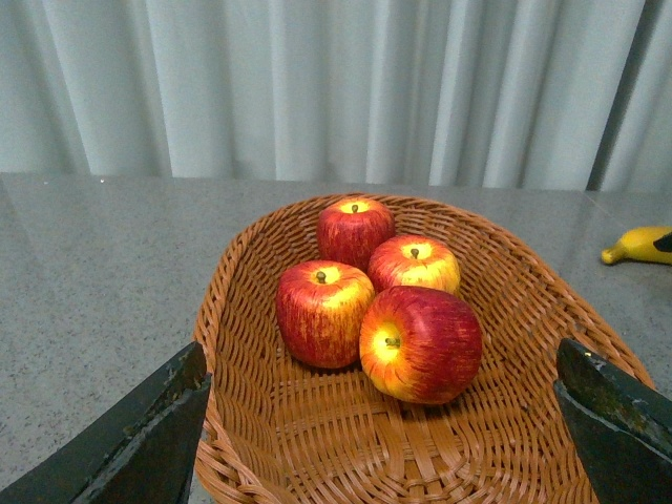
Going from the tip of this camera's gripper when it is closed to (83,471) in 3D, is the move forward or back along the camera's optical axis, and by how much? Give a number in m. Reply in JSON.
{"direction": "back", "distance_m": 0.040}

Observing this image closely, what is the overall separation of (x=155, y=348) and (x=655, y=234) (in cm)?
49.5

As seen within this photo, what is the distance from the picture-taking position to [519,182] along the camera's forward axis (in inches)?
26.26

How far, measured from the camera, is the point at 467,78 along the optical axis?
577 millimetres

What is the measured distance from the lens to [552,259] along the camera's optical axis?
17.69 inches

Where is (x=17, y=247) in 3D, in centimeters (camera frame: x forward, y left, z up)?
(45.9, 35.2, 1.2)

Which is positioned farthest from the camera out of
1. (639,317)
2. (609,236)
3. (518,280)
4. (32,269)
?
(609,236)

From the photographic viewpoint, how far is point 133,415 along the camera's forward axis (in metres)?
0.073

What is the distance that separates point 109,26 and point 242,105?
0.670ft

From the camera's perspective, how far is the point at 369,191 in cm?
63.1

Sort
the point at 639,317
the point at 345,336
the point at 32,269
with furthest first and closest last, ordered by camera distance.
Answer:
1. the point at 32,269
2. the point at 639,317
3. the point at 345,336

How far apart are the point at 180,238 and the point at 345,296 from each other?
28.3cm

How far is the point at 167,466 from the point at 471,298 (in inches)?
12.18

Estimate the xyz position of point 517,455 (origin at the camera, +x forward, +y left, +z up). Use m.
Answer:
(0.231, -0.101, -0.109)

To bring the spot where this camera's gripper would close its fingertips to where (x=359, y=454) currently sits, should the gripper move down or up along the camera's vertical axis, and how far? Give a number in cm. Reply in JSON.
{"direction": "down", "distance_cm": 8.8}

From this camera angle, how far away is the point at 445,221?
391 mm

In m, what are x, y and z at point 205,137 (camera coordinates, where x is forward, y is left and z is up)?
(0.634, 0.198, 0.184)

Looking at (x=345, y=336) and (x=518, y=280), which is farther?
(x=518, y=280)

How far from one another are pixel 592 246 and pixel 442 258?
0.284 meters

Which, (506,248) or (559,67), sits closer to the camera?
(506,248)

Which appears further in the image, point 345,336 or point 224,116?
point 224,116

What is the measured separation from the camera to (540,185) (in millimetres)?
666

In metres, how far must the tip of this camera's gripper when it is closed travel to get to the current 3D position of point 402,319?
0.133

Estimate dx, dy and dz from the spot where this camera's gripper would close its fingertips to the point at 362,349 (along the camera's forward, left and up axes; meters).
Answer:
(0.151, -0.007, -0.033)

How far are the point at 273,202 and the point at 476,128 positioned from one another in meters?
0.327

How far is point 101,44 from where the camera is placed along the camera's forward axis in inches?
23.08

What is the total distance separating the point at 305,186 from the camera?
0.634 metres
